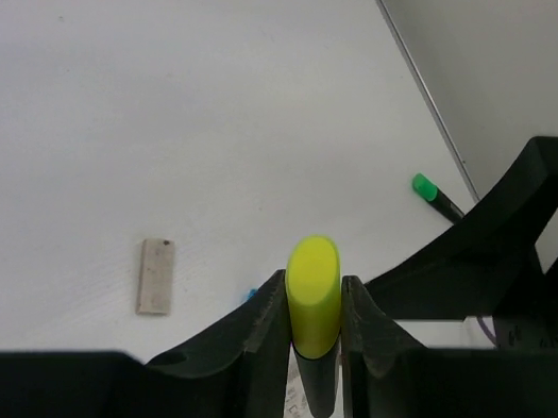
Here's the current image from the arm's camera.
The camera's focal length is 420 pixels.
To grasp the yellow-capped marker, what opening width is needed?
The yellow-capped marker has a width of 0.6 inches.

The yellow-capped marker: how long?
Measured along its longest side, the yellow-capped marker is about 1.5 inches.

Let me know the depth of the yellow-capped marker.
Seen from the camera, the yellow-capped marker lies at a depth of 4.6 inches.

